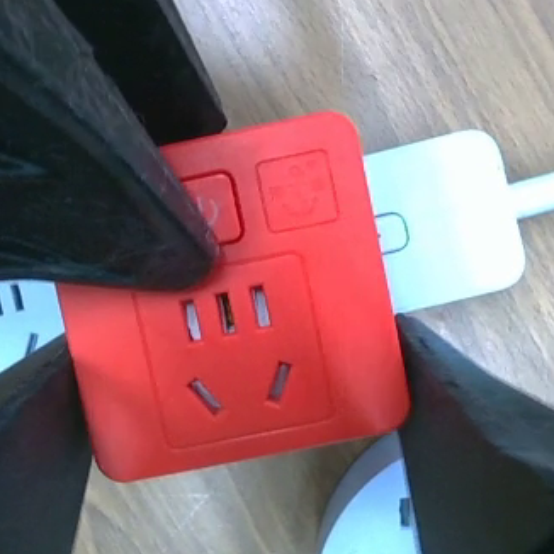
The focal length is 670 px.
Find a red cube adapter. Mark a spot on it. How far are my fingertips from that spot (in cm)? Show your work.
Where the fingertips would meet: pixel (248, 336), depth ≈ 14.9 cm
Red cube adapter: pixel (271, 359), depth ≈ 12.0 cm
Forward = object depth − fingertip depth = 12.0 − 14.9 = -2.9 cm
Right of the fingertips ≈ 0.5 cm
Down from the fingertips ≈ 0.0 cm
Distance = √(forward² + right² + down²) = √((-2.9)² + 0.5² + 0.0²) = 2.9 cm
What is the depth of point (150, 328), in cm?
12.1
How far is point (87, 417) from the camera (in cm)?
12.3
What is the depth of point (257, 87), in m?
0.210
